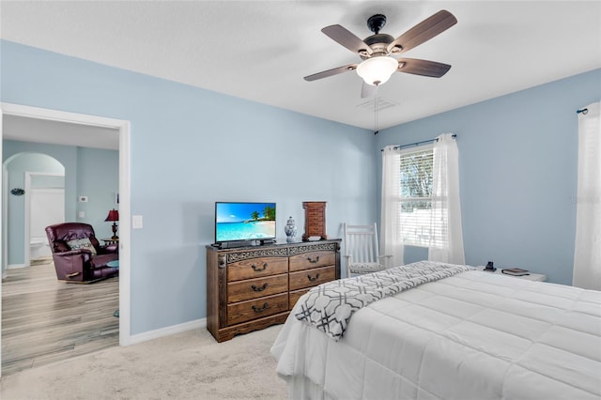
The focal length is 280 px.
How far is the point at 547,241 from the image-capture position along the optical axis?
3057mm

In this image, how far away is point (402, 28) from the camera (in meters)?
2.11

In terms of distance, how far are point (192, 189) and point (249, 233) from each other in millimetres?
799

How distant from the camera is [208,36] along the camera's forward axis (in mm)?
2215

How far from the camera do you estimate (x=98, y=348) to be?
104 inches

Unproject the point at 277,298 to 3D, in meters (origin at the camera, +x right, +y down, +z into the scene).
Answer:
(-0.26, 1.10, 3.15)

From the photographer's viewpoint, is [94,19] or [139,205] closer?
[94,19]

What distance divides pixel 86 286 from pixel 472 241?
235 inches

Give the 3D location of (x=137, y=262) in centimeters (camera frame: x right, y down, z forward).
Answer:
(-162, 62, 280)

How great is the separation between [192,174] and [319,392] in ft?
7.97

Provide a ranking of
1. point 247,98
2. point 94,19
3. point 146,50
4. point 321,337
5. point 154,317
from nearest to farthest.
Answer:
point 321,337
point 94,19
point 146,50
point 154,317
point 247,98

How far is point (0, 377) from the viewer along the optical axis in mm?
2178

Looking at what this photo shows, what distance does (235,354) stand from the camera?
8.26 feet

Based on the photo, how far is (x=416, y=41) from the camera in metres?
1.80

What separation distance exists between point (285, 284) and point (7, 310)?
360cm

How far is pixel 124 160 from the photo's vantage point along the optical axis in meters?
2.76

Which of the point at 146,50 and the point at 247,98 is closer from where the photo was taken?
the point at 146,50

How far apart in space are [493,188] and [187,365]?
3845 millimetres

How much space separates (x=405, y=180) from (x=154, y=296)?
3757 millimetres

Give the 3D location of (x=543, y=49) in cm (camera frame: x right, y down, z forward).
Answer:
(207, -129, 241)

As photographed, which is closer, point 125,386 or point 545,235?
point 125,386

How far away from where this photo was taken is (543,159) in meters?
3.12

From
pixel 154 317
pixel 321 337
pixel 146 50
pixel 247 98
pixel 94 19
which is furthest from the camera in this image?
pixel 247 98
